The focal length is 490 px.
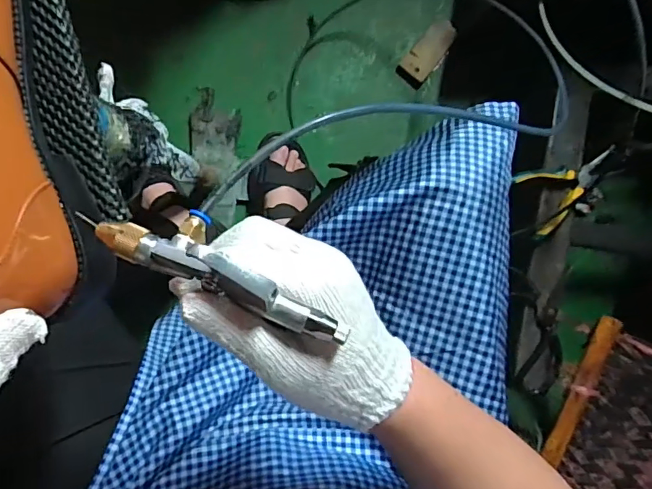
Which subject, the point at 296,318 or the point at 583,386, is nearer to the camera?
the point at 296,318

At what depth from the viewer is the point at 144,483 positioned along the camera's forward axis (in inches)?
16.93

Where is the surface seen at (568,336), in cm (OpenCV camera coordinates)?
(39.7, 15.1, 81.1)

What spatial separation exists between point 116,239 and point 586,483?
2.419 ft

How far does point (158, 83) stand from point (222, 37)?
149 mm

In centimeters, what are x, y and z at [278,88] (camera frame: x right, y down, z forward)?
(-9.3, -30.6, 95.6)

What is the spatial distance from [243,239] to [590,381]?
0.613m

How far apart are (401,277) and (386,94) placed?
1.936 ft

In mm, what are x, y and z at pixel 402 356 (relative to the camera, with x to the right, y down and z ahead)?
(43, 64, 280)

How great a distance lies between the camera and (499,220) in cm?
48.5

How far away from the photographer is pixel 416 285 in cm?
47.5

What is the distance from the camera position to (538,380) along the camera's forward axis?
781 mm

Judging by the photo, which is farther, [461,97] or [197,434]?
[461,97]

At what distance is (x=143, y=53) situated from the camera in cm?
92.2

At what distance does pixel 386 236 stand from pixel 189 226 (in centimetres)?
28.1

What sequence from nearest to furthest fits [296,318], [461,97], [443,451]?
1. [296,318]
2. [443,451]
3. [461,97]

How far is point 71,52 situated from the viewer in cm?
27.8

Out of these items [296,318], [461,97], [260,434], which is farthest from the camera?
[461,97]

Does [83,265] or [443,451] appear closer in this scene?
[83,265]

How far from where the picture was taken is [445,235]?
46.7cm

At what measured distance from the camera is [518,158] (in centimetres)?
84.5

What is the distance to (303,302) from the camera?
0.778 feet

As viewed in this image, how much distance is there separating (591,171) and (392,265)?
48.2 cm
